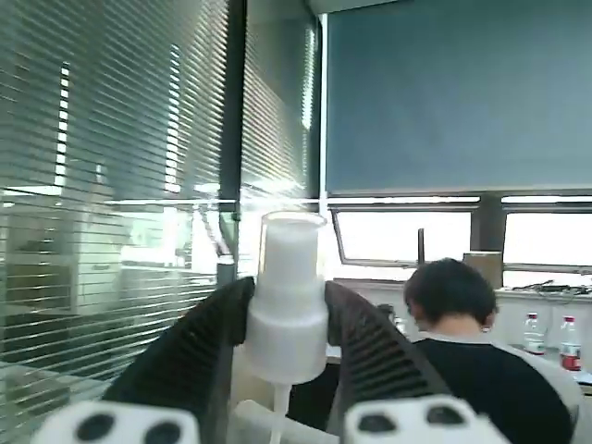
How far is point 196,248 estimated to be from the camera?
1196 millimetres

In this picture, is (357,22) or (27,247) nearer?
(27,247)

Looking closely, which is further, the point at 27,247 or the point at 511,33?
the point at 511,33

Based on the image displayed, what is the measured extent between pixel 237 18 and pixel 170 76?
1.318 ft

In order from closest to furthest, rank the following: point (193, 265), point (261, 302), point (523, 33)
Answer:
point (261, 302) → point (193, 265) → point (523, 33)

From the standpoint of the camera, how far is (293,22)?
67.66 inches

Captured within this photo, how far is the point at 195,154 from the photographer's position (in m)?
1.20

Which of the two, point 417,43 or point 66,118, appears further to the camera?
point 417,43

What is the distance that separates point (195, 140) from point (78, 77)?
37.2 cm

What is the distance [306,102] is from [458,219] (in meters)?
0.88

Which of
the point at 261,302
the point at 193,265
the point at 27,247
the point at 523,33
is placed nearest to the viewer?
the point at 261,302

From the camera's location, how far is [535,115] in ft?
5.44

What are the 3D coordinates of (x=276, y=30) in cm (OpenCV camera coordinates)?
(-10.5, -73.1, 159.3)

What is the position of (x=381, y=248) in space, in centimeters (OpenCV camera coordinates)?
(39.6, 13.3, 212.3)

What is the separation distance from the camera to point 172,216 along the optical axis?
111.5cm

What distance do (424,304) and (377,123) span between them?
3.956 ft

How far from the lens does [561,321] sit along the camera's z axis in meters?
1.70

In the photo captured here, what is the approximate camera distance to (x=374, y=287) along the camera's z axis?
6.967 feet

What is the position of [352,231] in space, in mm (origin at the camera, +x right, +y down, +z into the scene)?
(257, 50, 2181)

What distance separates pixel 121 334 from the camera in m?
0.97

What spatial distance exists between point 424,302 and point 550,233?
1196 millimetres

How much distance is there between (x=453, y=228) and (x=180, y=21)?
1.44 metres

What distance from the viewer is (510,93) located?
66.74 inches
